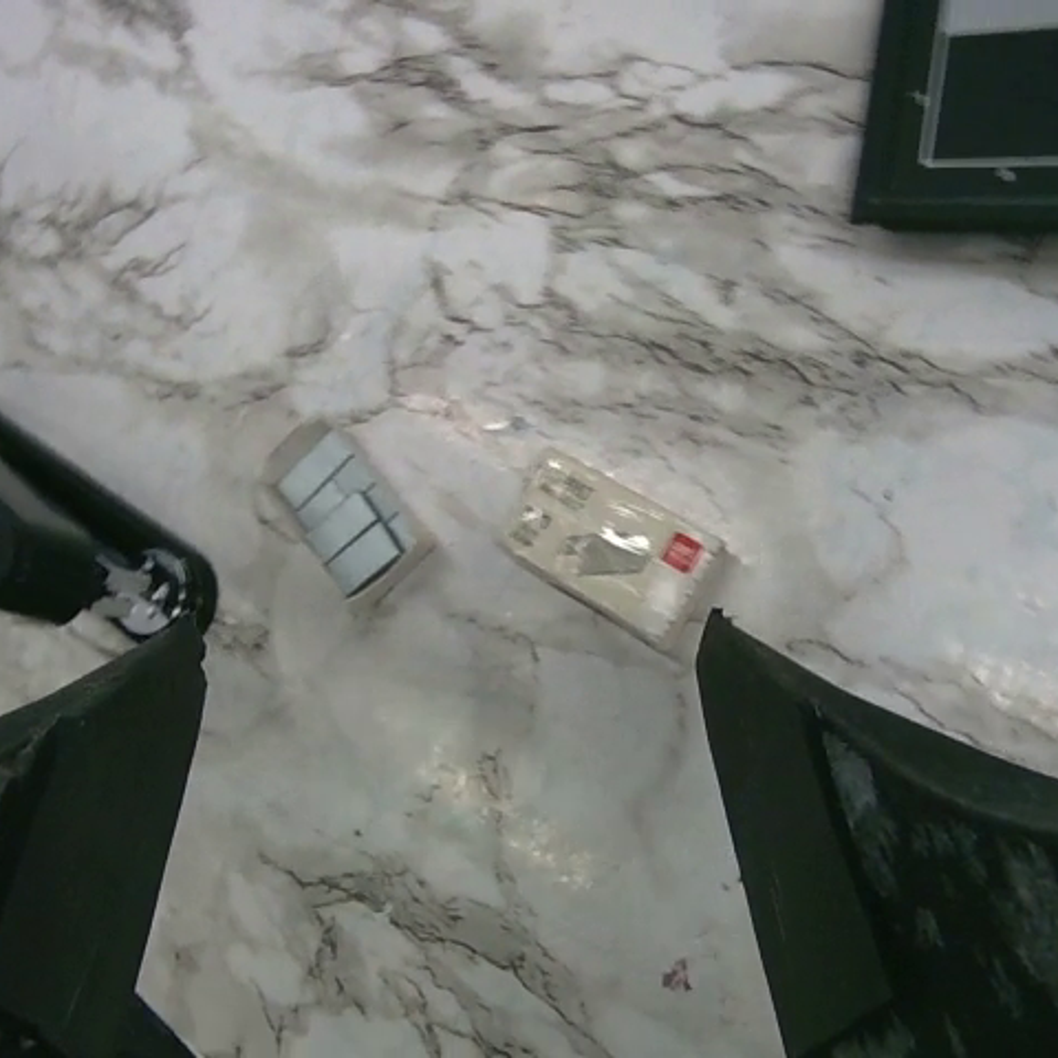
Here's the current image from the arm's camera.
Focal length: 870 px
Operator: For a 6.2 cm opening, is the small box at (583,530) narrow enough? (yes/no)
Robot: Yes
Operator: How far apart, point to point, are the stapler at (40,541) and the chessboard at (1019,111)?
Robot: 27.1 cm
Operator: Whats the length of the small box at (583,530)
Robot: 5.4 cm
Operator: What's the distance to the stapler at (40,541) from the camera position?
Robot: 23.5 cm
